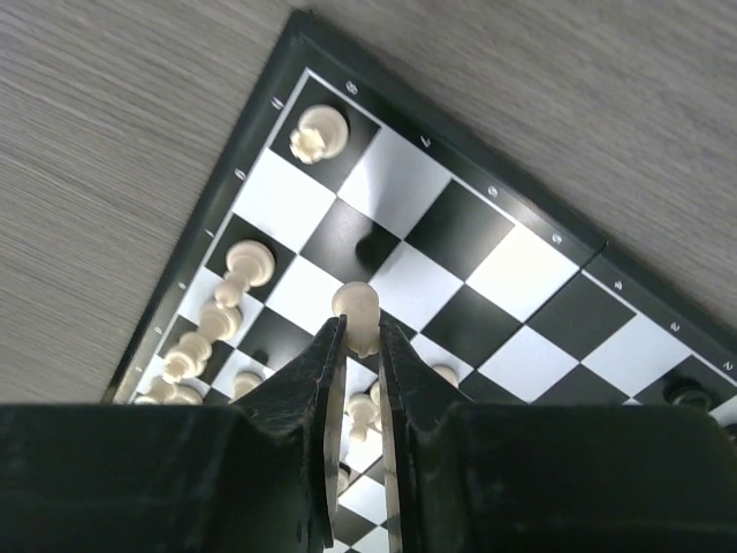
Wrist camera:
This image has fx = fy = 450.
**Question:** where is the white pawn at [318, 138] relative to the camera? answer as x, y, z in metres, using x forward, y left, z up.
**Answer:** (0.140, 0.016, 0.043)

